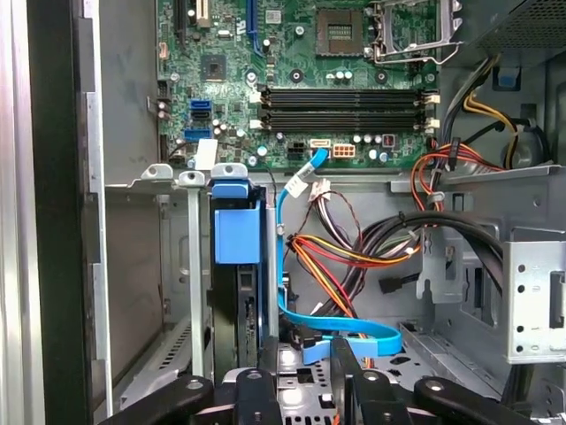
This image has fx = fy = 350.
**Question:** Order pixel (217, 248) and the motherboard at (301, 72) by distance to the camera: which is closest? Answer in a sentence.
**Answer:** Pixel (217, 248) is nearer.

**Question:** How far into the scene is pixel (92, 363), counting from the camera? Tell me briefly.
**Answer:** About 0.157 meters.

**Question:** Tell me the distance from the viewpoint to pixel (119, 82). Tell me briefly.
**Answer:** Around 0.234 meters.

**Question:** How far would I have to move to get from pixel (217, 248) to the motherboard at (301, 72) in a straight line? Tell me briefly.
**Answer:** Straight line: 0.201 meters.

